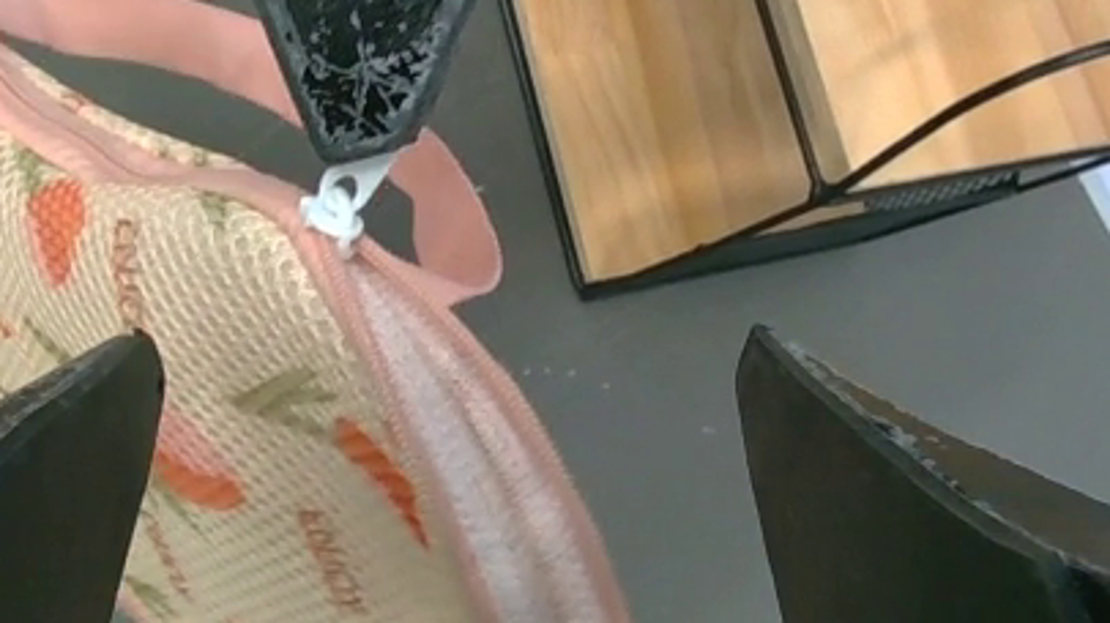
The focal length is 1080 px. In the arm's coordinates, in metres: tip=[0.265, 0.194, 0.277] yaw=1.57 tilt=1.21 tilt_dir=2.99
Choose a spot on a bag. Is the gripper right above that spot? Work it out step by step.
Bag: pixel (4, 206)
Spot straight below the gripper: (178, 481)
Error right in the image ≈ -0.062 m
Error up in the image ≈ 0.035 m
Image right, in the arm's axes = (cos(yaw), sin(yaw)) = (cos(1.57), sin(1.57)) = (0.001, 1.000)
Image up, in the arm's axes = (-sin(yaw), cos(yaw)) = (-1.000, 0.001)
Move = error right × image right + error up × image up = -0.062 × (0.001, 1.000) + 0.035 × (-1.000, 0.001) = (-0.035, -0.062) m
Target = tip + move = (0.265, 0.194) + (-0.035, -0.062) = (0.230, 0.132) m
Length of the move = √((-0.035)² + (-0.062)²) = 0.071 m
Lined up (within 0.02 m)? 0.071 ≥ 0.02, so no
